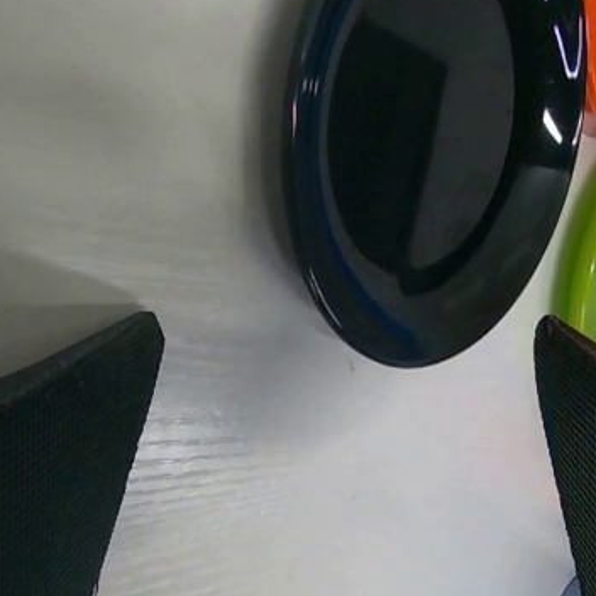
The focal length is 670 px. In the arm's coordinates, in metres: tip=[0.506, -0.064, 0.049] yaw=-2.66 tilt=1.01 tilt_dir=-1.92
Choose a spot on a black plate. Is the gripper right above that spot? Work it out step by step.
Black plate: at (435, 110)
Going straight down, the gripper lands at: (247, 293)
Error right in the picture ~ 0.069 m
Error up in the picture ~ 0.044 m
Picture right, in the arm's axes = (cos(yaw), sin(yaw)) = (cos(-2.66), sin(-2.66)) = (-0.886, -0.463)
Picture up, in the arm's axes = (-sin(yaw), cos(yaw)) = (0.463, -0.886)
Move = error right * picture right + error up * picture up = 0.069 * (-0.886, -0.463) + 0.044 * (0.463, -0.886) = (-0.041, -0.071) m
Goal = tip + move = (0.506, -0.064) + (-0.041, -0.071) = (0.465, -0.135) m
Distance to move = sqrt((-0.041)**2 + (-0.071)**2) = 0.082 m
Lined up (within 0.02 m)? 0.082 >= 0.02, so no
